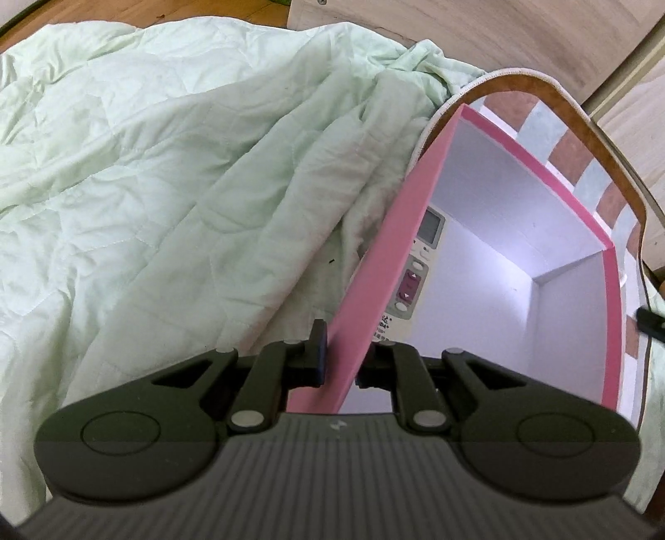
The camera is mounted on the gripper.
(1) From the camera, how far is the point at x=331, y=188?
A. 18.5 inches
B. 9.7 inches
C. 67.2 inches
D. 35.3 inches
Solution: B.
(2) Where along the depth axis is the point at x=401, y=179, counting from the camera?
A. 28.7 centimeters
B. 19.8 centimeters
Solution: A.
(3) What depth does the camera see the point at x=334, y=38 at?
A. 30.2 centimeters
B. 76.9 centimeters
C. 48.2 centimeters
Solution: A.
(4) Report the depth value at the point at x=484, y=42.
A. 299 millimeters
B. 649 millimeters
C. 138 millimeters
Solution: A.
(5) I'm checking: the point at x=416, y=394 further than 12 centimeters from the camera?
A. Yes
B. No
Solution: B.
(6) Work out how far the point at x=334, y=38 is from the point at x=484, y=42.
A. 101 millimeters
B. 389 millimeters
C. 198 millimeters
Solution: C.
